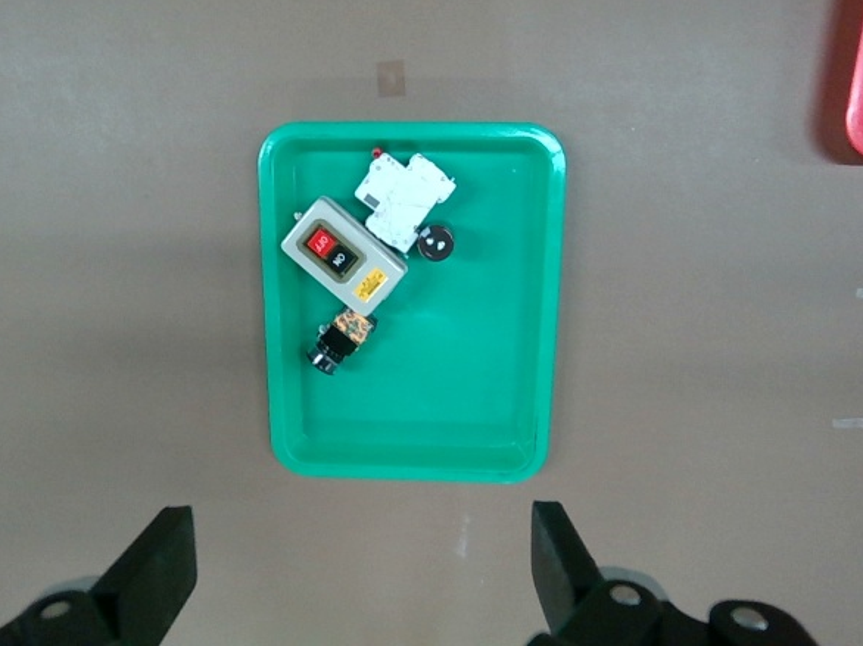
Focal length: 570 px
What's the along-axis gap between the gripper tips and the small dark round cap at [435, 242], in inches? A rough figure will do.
13 inches

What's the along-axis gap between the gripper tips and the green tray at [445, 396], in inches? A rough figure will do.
15 inches

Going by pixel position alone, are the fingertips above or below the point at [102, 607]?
above

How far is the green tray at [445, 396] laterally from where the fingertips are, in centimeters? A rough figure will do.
5 centimeters right

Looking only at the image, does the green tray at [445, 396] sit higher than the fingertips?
yes

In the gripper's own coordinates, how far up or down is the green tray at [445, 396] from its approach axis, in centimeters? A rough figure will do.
7 centimeters down

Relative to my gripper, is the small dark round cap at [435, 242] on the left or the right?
right

